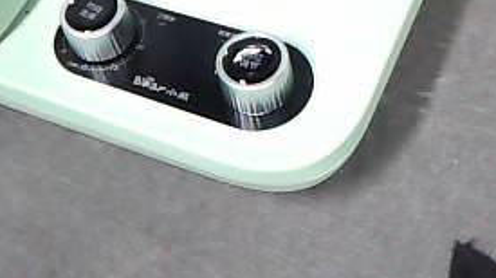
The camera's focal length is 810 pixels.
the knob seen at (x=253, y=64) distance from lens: 36.0 centimetres
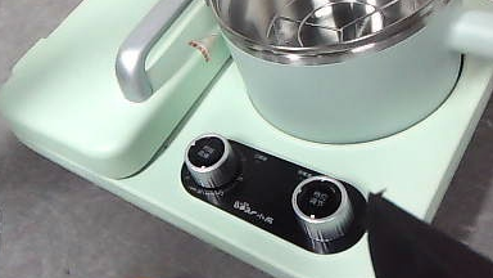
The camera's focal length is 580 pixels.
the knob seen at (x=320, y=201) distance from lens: 34.3 centimetres
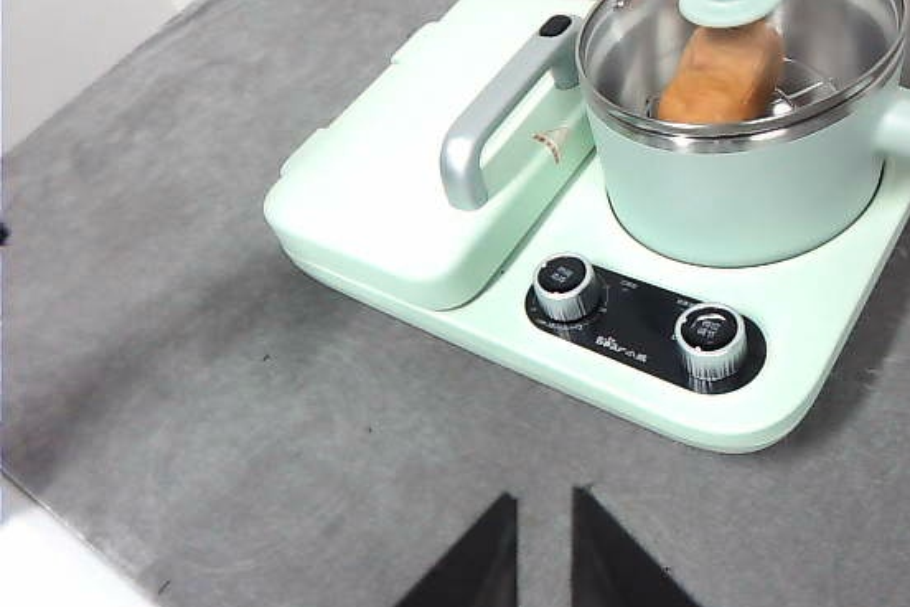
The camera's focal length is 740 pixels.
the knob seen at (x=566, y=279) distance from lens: 38.9 centimetres
